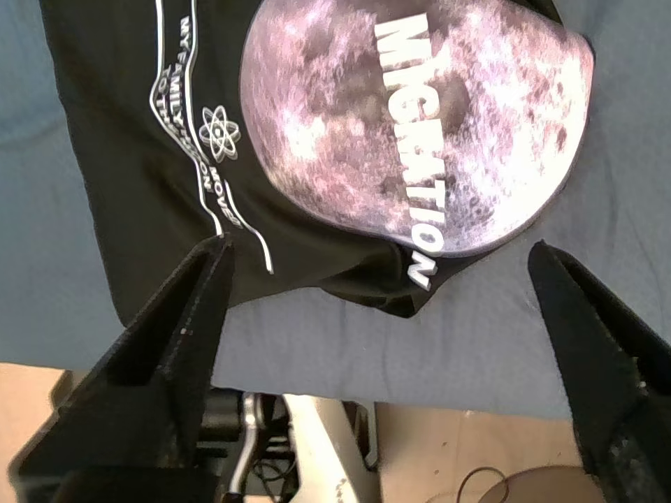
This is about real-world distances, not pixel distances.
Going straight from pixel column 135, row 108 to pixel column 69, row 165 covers 95 mm.
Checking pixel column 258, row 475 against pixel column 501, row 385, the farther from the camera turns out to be pixel column 258, row 475.
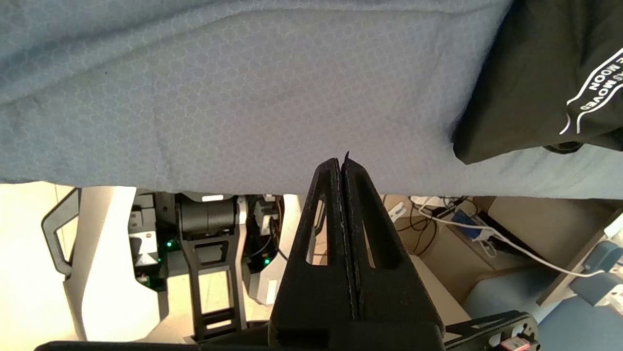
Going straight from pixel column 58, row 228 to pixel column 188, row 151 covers 503 mm.
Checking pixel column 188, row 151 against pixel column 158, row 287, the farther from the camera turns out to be pixel column 158, row 287.
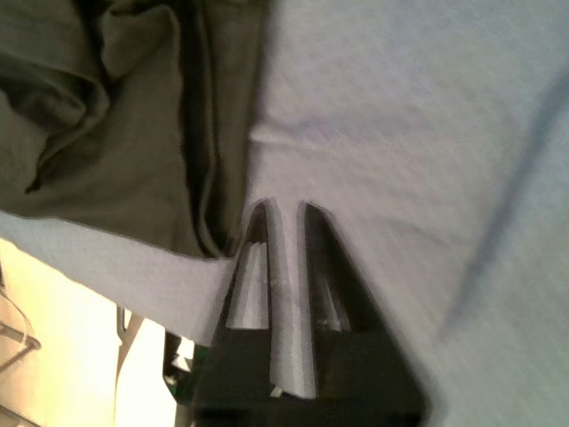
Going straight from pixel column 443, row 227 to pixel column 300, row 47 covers 107 mm.
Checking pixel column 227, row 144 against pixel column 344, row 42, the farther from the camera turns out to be pixel column 227, row 144.
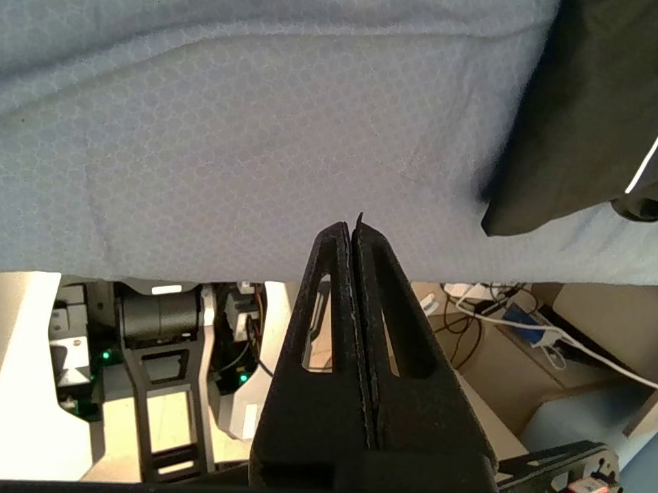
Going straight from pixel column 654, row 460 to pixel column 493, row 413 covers 557 mm.
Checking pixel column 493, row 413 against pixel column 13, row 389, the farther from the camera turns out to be pixel column 493, row 413.
